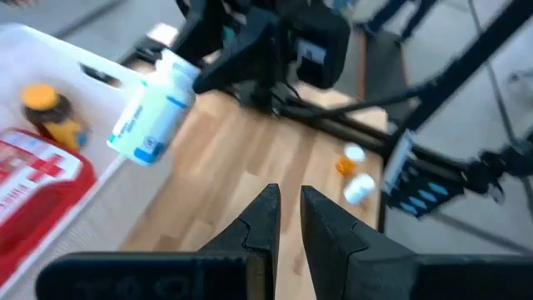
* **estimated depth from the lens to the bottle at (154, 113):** 19.9 cm.
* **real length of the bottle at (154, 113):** 8.5 cm.
